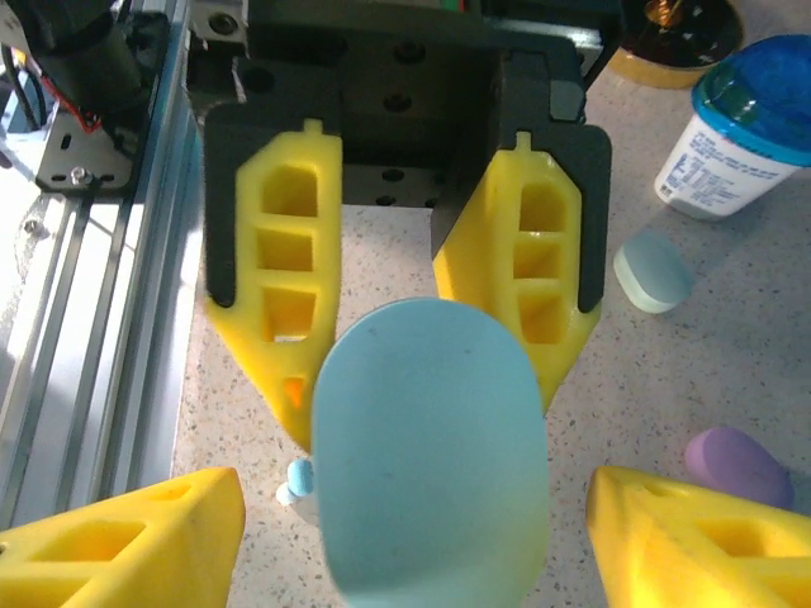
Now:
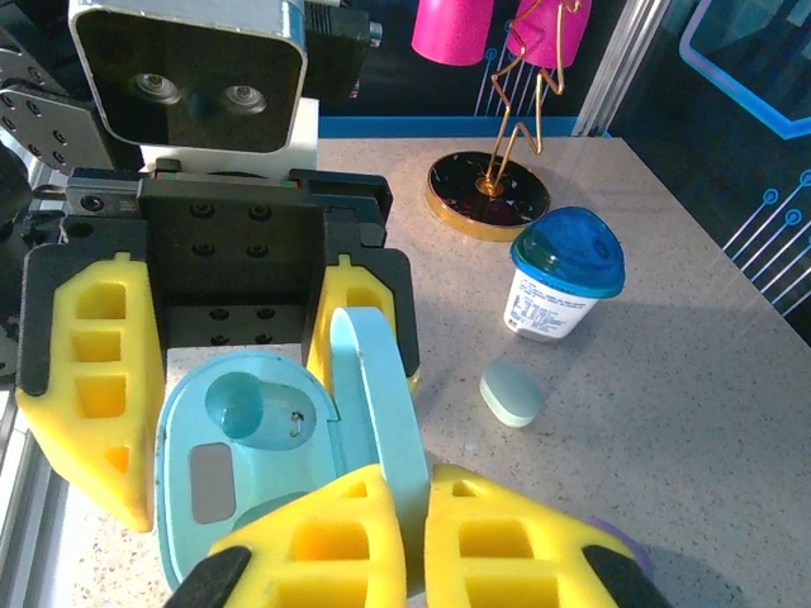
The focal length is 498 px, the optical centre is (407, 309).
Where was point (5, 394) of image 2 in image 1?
[116, 208]
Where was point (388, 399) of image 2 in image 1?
moved
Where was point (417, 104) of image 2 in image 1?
out of view
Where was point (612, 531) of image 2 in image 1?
[748, 443]
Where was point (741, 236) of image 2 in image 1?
out of view
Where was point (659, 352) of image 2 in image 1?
out of view
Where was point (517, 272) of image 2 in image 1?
[693, 124]
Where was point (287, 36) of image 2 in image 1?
out of view
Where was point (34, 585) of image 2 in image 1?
[148, 392]
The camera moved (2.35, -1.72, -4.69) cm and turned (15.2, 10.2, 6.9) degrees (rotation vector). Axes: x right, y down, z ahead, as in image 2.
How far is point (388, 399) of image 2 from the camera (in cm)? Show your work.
Match in image 1: it moved, so can't triangulate
Depth: about 8.9 cm
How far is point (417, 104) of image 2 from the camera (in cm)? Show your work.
Match in image 1: out of view, so can't triangulate
Depth: about 75.2 cm
